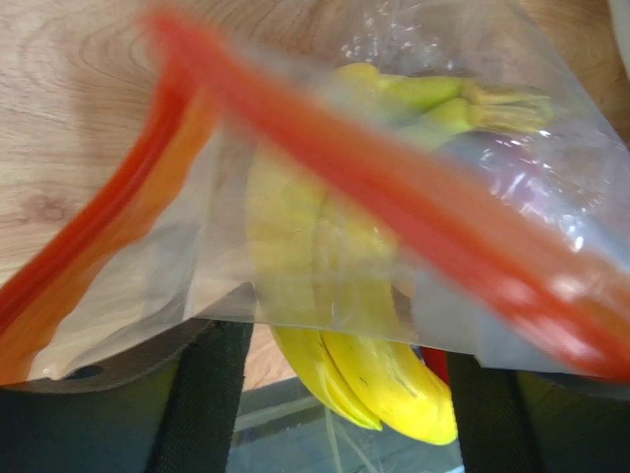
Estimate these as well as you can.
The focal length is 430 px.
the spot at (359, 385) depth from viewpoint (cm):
14.9
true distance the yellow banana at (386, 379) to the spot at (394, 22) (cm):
13.6
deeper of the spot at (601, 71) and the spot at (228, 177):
spot at (601, 71)
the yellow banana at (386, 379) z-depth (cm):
14.7
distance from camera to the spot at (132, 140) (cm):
15.4
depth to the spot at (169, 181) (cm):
16.0
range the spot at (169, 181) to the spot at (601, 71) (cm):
22.3
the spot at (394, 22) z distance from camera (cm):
16.6
